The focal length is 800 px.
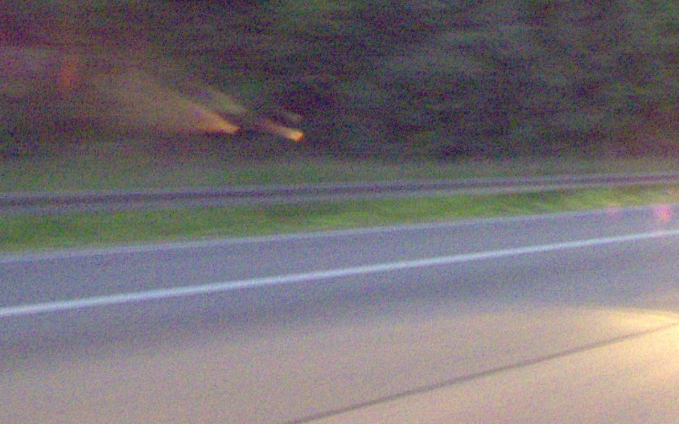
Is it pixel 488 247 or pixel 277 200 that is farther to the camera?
pixel 277 200

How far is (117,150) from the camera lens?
67.6 feet

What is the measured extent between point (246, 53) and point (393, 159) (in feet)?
25.1

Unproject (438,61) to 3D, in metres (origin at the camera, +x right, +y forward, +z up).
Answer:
(3.31, 26.23, 4.82)

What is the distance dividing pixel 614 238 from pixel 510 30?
1899 centimetres

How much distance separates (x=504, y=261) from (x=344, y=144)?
1591 cm

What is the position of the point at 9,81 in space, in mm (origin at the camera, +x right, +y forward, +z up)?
(-8284, 21142, 3219)

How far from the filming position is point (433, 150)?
2615cm

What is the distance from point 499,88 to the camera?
31368mm

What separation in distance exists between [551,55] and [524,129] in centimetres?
454

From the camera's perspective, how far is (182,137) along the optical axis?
2247 cm

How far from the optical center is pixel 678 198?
2116cm

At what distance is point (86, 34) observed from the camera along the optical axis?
23800 mm

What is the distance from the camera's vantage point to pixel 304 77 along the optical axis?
23880 millimetres

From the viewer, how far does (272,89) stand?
25.6 meters

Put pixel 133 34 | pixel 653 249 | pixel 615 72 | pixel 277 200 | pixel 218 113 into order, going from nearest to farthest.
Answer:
pixel 653 249 → pixel 277 200 → pixel 133 34 → pixel 218 113 → pixel 615 72

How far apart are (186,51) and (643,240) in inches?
691

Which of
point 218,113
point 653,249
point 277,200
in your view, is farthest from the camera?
point 218,113

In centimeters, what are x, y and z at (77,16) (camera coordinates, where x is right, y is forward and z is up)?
(-714, 2257, 519)

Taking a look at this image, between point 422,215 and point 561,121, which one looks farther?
point 561,121

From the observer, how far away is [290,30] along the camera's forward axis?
2708cm

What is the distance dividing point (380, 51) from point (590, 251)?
17764mm

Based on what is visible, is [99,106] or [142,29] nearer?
[99,106]
